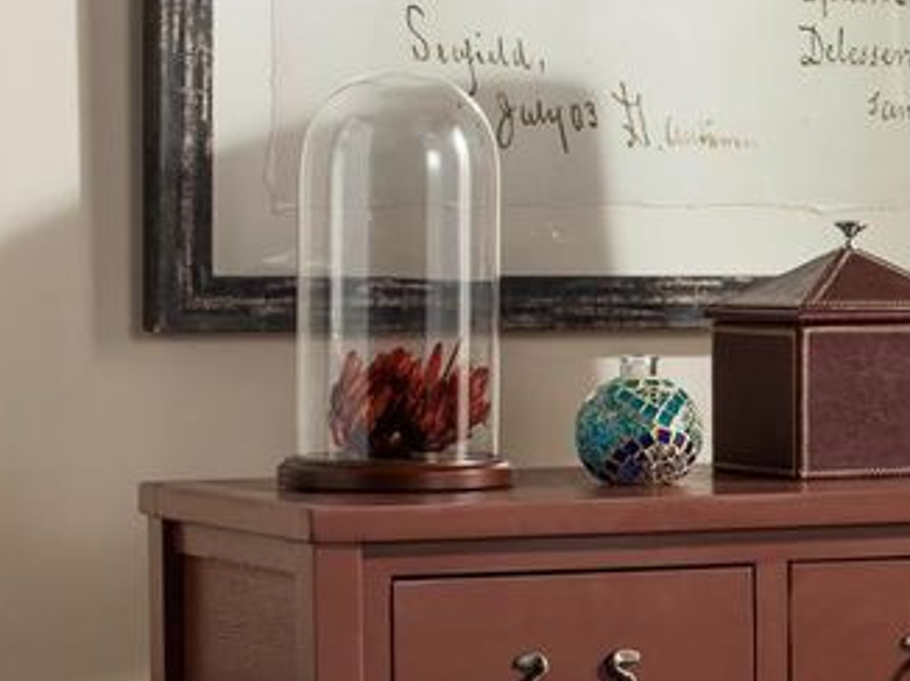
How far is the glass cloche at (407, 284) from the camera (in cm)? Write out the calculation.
Edge pixels: (394, 77), (391, 493)
True size ≈ 32.5 cm
Size in the image = √((394 − 391)² + (493 − 77)²) = 416 px
Focal length ≈ 3320 px
Distance = focal length × true size / size in the image = 3320 × 32.5 / 416 = 259.4 cm
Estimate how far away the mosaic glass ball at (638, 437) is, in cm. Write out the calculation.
Edge pixels: (573, 433), (703, 434)
True size ≈ 9.7 cm
Size in the image = √((703 − 573)² + (434 − 433)²) = 130 px
Distance = focal length × true size / size in the image = 3320 × 9.7 / 130 = 247.7 cm
